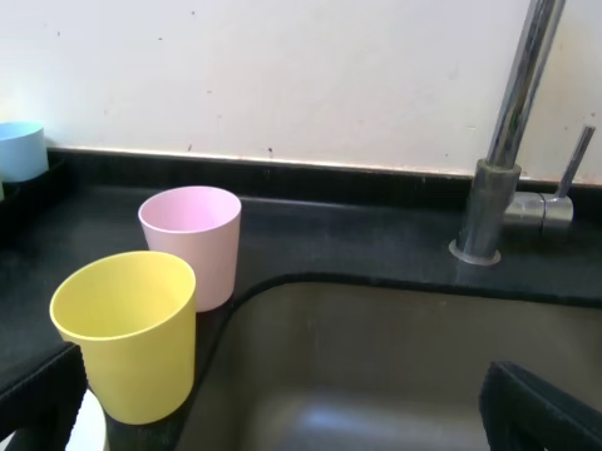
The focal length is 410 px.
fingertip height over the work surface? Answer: About 14.9 centimeters
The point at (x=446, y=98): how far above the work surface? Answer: About 12.9 centimeters
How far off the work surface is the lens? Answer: About 22.8 centimeters
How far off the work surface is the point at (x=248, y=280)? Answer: About 0.0 centimeters
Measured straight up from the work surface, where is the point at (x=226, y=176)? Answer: About 2.9 centimeters
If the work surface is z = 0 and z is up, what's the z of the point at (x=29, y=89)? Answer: About 12.4 centimeters
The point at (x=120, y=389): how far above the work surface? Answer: About 4.1 centimeters
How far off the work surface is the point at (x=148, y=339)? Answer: About 7.5 centimeters
